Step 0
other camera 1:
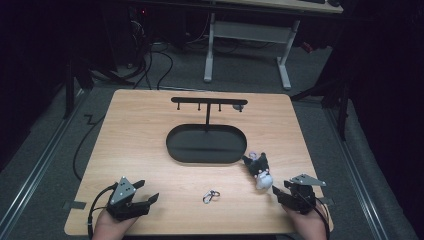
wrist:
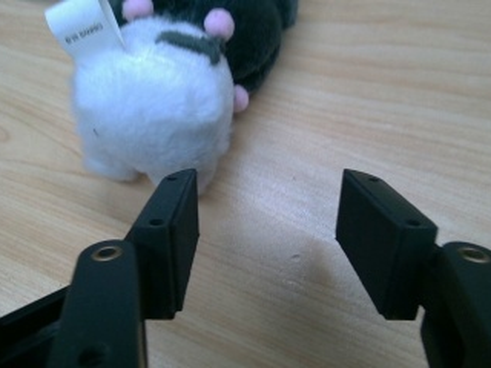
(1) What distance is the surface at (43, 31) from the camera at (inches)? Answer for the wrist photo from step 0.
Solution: 7.0 inches.
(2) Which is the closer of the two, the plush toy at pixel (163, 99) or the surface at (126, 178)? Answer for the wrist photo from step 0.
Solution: The plush toy at pixel (163, 99).
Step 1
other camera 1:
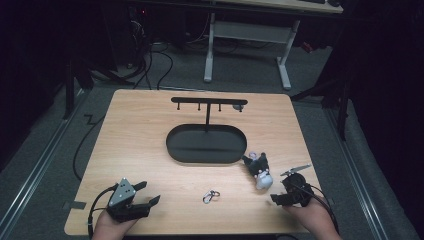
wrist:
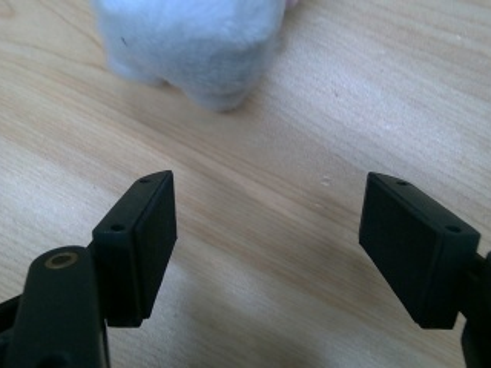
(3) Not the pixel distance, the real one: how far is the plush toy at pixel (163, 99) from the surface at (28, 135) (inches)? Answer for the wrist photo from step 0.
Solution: 3.6 inches.
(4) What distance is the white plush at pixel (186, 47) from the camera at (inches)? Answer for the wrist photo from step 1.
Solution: 3.1 inches.
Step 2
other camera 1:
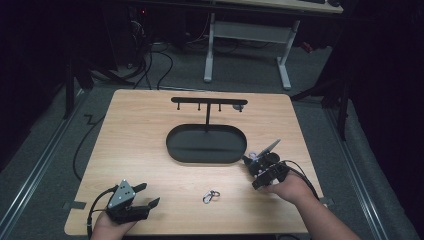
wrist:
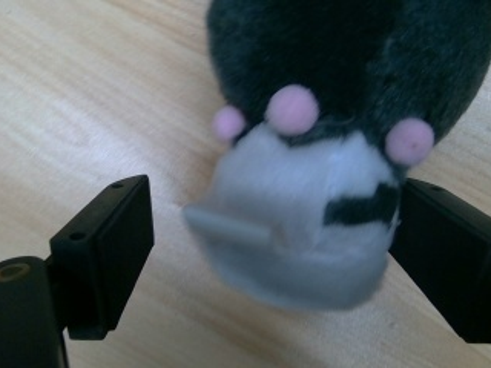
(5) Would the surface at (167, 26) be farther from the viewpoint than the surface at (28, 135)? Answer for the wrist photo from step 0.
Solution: No.
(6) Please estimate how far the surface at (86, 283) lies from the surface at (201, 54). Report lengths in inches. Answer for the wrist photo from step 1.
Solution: 2.2 inches.
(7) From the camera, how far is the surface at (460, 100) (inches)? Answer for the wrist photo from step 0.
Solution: 5.9 inches.
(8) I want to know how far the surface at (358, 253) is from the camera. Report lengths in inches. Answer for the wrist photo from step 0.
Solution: 3.5 inches.
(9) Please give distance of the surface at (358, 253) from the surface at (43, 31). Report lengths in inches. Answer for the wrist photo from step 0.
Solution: 7.6 inches.
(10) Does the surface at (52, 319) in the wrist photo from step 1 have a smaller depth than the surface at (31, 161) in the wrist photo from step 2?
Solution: Yes.
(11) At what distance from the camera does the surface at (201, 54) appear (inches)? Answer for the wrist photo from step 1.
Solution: 3.2 inches.
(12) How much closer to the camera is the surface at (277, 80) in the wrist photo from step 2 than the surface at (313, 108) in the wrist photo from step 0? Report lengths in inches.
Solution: 3.0 inches.
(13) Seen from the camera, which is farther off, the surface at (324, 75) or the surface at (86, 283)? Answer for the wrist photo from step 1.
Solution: The surface at (324, 75).
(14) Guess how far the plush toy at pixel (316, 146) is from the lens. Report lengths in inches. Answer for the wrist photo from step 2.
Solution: 3.0 inches.
